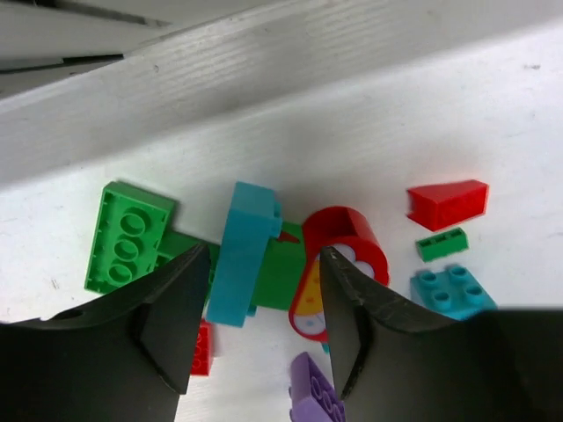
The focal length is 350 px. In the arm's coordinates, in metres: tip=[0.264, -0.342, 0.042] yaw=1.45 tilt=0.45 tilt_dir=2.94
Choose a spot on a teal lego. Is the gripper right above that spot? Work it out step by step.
Teal lego: pixel (252, 219)
Going straight down, the gripper lands at: (262, 251)
Gap right in the image ≈ -0.004 m
Gap up in the image ≈ 0.016 m
Image right, in the arm's axes = (cos(yaw), sin(yaw)) = (cos(1.45), sin(1.45)) = (0.121, 0.993)
Image up, in the arm's axes = (-sin(yaw), cos(yaw)) = (-0.993, 0.121)
Move = gap right × image right + gap up × image up = -0.004 × (0.121, 0.993) + 0.016 × (-0.993, 0.121) = (-0.016, -0.002) m
Goal = tip + move = (0.264, -0.342) + (-0.016, -0.002) = (0.248, -0.344) m
Distance to move = √((-0.016)² + (-0.002)²) = 0.016 m
Lined up (within 0.02 m)? 0.016 < 0.02, so yes
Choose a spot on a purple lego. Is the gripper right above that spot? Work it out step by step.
Purple lego: pixel (315, 403)
Going straight down, the gripper lands at: (262, 251)
Gap right in the image ≈ 0.029 m
Gap up in the image ≈ -0.106 m
Image right, in the arm's axes = (cos(yaw), sin(yaw)) = (cos(1.45), sin(1.45)) = (0.121, 0.993)
Image up, in the arm's axes = (-sin(yaw), cos(yaw)) = (-0.993, 0.121)
Move = gap right × image right + gap up × image up = 0.029 × (0.121, 0.993) + (-0.106) × (-0.993, 0.121) = (0.109, 0.016) m
Goal = tip + move = (0.264, -0.342) + (0.109, 0.016) = (0.373, -0.326) m
Distance to move = √(0.109² + 0.016²) = 0.110 m
Lined up (within 0.02 m)? 0.110 ≥ 0.02, so no
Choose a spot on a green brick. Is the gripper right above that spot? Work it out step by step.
Green brick: pixel (436, 246)
Going straight down, the gripper lands at: (262, 251)
Gap right in the image ≈ 0.091 m
Gap up in the image ≈ -0.013 m
Image right, in the arm's axes = (cos(yaw), sin(yaw)) = (cos(1.45), sin(1.45)) = (0.121, 0.993)
Image up, in the arm's axes = (-sin(yaw), cos(yaw)) = (-0.993, 0.121)
Move = gap right × image right + gap up × image up = 0.091 × (0.121, 0.993) + (-0.013) × (-0.993, 0.121) = (0.024, 0.089) m
Goal = tip + move = (0.264, -0.342) + (0.024, 0.089) = (0.288, -0.253) m
Distance to move = √(0.024² + 0.089²) = 0.092 m
Lined up (within 0.02 m)? 0.092 ≥ 0.02, so no
